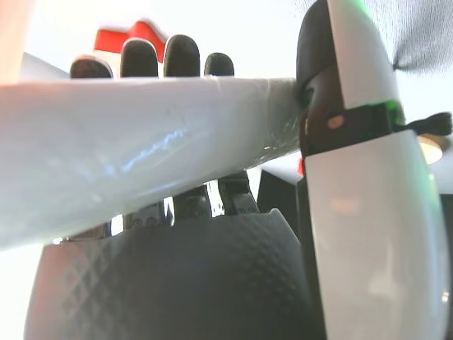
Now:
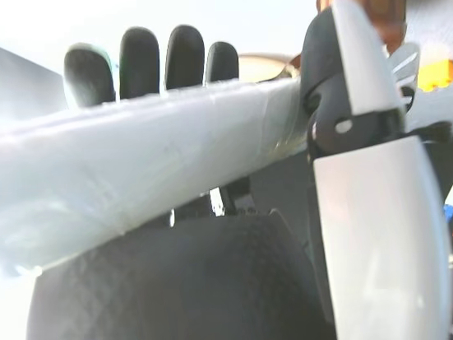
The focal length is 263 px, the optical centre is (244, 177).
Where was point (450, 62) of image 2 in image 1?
out of view
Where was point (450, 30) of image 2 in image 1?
out of view
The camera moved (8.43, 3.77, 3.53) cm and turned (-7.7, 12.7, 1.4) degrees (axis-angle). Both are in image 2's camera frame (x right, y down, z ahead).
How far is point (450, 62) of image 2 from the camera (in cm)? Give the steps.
Same point in image 1: out of view, so can't triangulate
Depth ≈ 27.9 cm
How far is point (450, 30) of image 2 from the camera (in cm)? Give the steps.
Same point in image 1: out of view, so can't triangulate
Depth ≈ 22.8 cm
